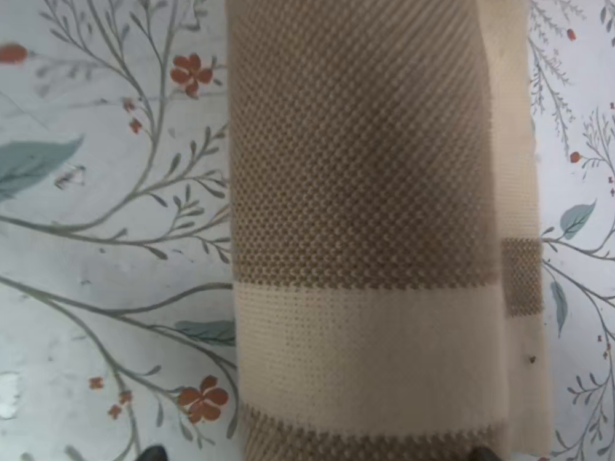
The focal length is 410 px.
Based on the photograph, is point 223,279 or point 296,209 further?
point 223,279

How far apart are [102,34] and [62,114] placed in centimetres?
2.7

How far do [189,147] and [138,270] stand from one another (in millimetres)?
42

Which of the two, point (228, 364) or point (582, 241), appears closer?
point (228, 364)

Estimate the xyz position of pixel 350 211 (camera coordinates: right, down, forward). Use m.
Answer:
(0.010, -0.004, 0.090)

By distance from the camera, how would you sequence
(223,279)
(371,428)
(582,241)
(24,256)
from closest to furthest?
(371,428)
(24,256)
(223,279)
(582,241)

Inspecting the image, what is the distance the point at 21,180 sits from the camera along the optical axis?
0.404ft

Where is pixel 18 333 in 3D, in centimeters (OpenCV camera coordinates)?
(-8.4, 2.8, 12.2)

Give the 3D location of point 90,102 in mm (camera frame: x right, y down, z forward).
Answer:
(-67, -37, 130)

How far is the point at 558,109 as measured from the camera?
21.6 cm

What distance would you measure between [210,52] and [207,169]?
3.8 centimetres

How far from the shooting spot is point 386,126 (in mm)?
90

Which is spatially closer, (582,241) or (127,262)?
(127,262)

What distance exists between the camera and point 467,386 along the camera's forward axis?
0.302 ft

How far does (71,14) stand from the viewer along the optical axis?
0.422ft

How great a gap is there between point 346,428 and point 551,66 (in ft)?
0.692

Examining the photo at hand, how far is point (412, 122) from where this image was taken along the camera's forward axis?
3.57 inches

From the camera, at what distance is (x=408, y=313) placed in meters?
0.090

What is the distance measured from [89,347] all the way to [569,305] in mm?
229

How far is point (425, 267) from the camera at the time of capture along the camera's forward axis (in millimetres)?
90

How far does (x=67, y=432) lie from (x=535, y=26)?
0.259 metres

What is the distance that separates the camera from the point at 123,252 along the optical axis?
0.437 ft

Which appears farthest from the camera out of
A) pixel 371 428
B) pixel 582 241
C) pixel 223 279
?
pixel 582 241
